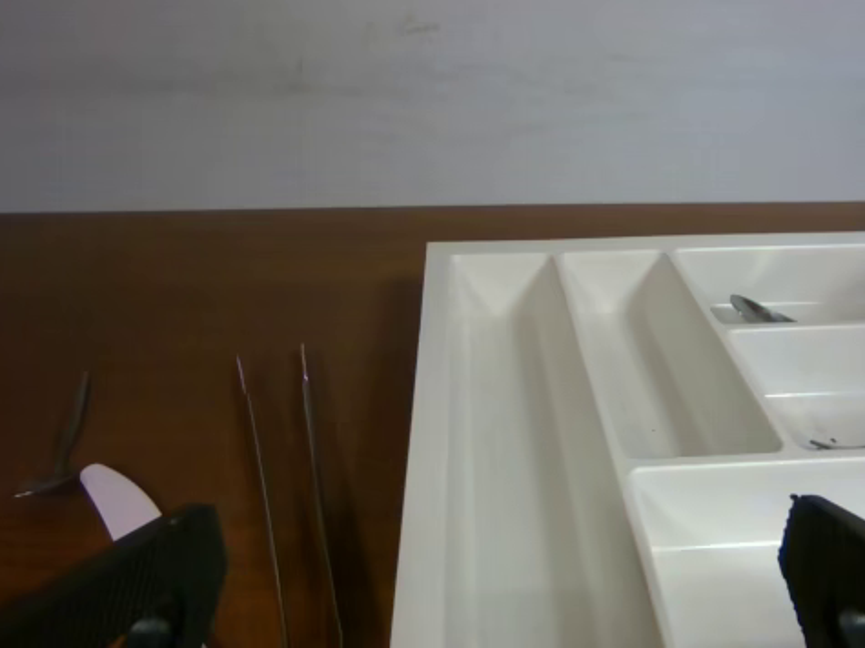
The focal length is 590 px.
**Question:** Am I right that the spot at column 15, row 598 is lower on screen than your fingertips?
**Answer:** Yes.

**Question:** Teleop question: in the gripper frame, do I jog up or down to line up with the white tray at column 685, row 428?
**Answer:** You'd move down.

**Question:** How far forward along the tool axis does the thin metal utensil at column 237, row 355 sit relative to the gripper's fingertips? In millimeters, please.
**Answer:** Around 276 millimeters to go.

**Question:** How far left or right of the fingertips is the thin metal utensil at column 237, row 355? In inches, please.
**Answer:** It's 7.2 inches to the left.

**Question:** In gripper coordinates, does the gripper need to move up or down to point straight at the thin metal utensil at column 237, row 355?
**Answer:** The gripper should go down.

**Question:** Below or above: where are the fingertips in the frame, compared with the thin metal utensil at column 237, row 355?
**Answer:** The fingertips appear below the thin metal utensil at column 237, row 355 in the frame.

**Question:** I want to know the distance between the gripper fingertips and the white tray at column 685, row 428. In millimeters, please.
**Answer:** About 266 millimeters.

